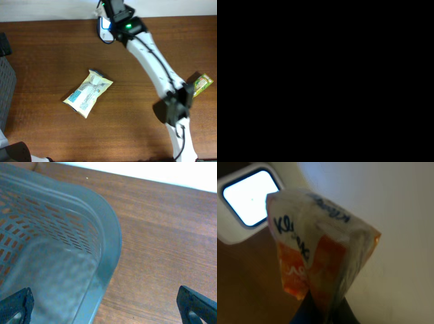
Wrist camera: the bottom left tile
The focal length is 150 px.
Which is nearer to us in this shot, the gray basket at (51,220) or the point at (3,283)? gray basket at (51,220)
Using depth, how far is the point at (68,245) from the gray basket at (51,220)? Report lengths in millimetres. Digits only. 158
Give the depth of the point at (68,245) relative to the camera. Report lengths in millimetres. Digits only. 412
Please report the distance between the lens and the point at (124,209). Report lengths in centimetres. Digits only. 47.3
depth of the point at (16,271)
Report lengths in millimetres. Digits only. 403
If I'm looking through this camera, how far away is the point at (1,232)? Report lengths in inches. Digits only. 12.9
